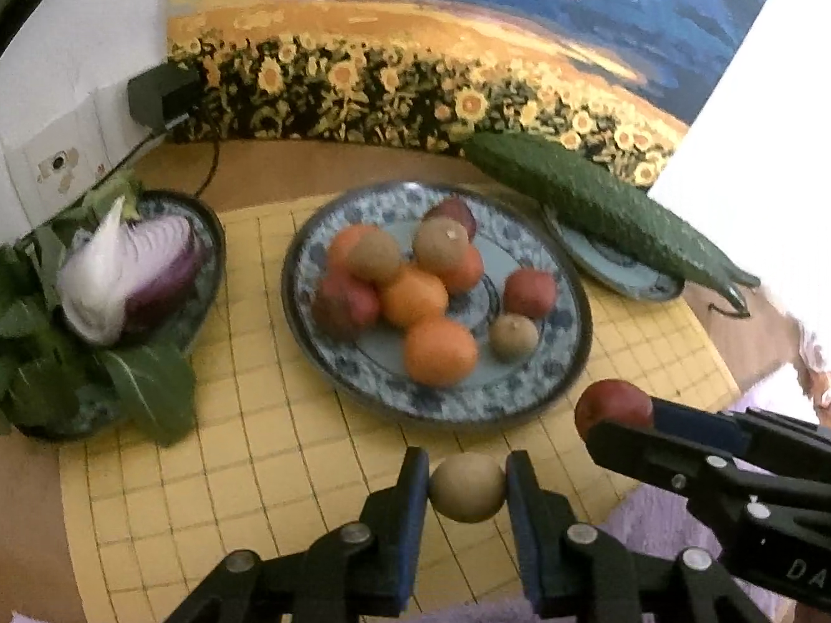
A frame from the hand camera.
Pulled directly away from the camera, would the small tan round fruit at x=466, y=483 lead the way ahead of the small pale brown fruit at x=442, y=239? Answer in JSON.
Answer: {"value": "no"}
Suppose both were swapped for identical balls at the same spots. Which ball would appear tinier, the small tan round fruit at x=466, y=483 or the small pale brown fruit at x=442, y=239? Answer in JSON.
Answer: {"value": "the small pale brown fruit"}
